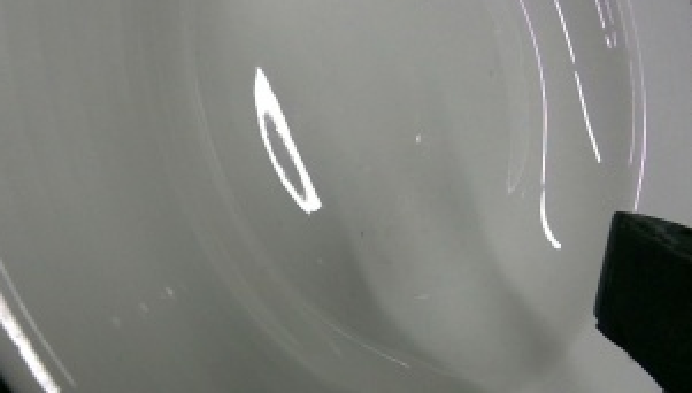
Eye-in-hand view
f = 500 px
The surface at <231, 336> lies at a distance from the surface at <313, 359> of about 0.02m.
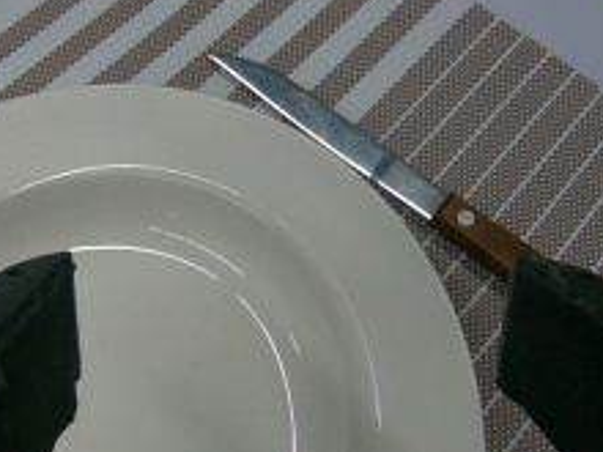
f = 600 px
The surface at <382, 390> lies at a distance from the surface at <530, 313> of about 0.10m.
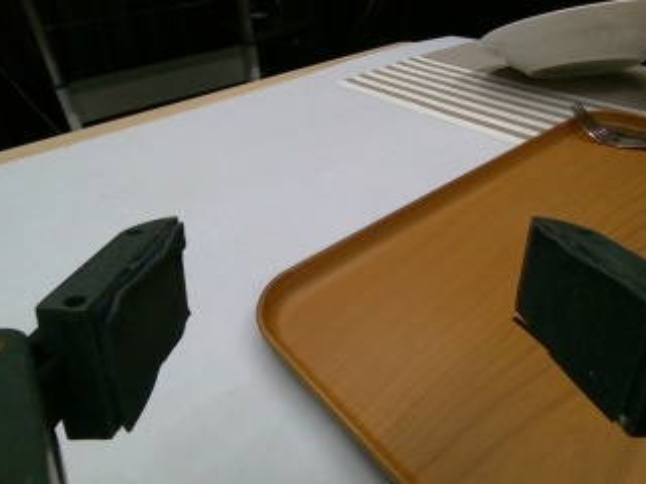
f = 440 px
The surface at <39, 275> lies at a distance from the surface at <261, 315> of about 0.16m.
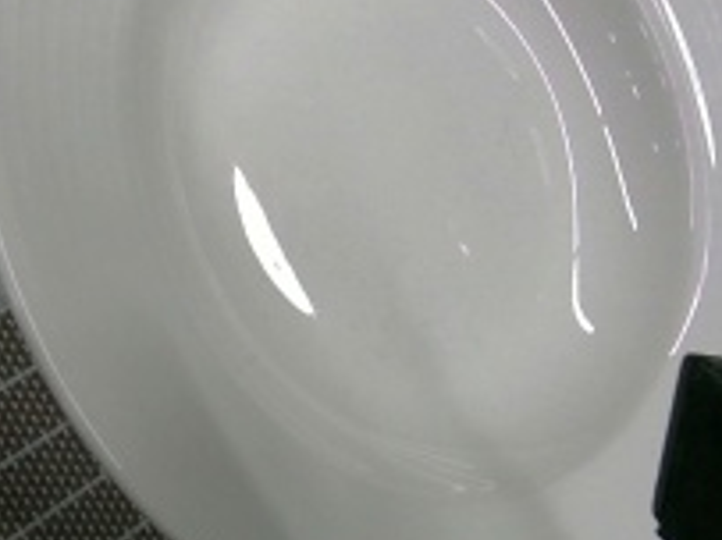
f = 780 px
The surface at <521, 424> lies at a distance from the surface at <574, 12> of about 0.11m.
